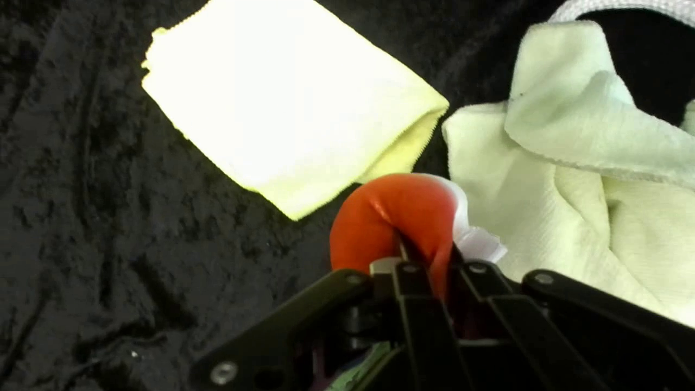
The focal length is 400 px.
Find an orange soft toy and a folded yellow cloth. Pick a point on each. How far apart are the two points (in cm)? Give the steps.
Orange soft toy: pixel (375, 217), depth ≈ 16.3 cm
Folded yellow cloth: pixel (303, 103), depth ≈ 26.6 cm
Offset across the image ≈ 8.2 cm
Depth offset = 26.6 − 16.3 = 10.3 cm
Distance = √(offset across the image² + depth offset²) = √(8.2² + 10.3²) = 13.2 cm
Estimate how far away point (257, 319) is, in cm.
31.5
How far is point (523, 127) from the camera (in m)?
0.24
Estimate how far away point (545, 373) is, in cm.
7.6
